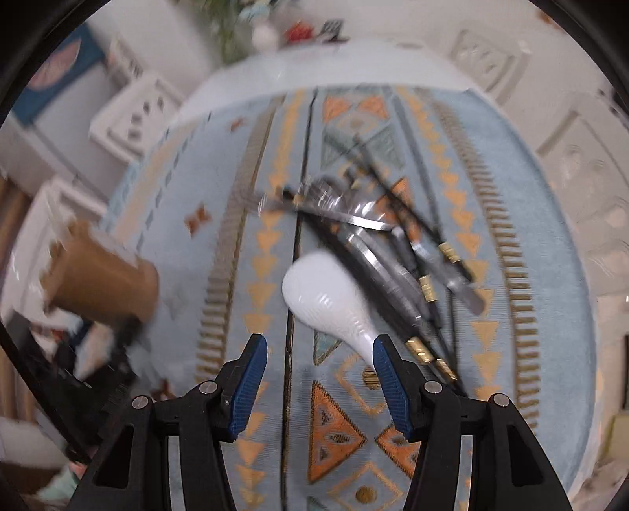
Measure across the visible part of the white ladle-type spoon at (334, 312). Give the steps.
Real span ≈ 4.7 cm
Opposite edges: (316, 330), (360, 290)
Apparent span = √((360 - 316)² + (330 - 290)²) = 59 px
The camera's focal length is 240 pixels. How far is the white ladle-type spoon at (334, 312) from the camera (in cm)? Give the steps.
Depth = focal length × real span / apparent span = 240 × 4.7 / 59 = 19.1 cm
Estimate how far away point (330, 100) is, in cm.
31.7
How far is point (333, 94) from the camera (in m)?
0.34
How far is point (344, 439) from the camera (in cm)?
15.3
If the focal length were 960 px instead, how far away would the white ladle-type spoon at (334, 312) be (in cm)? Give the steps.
Depth = focal length × real span / apparent span = 960 × 4.7 / 59 = 76.5 cm
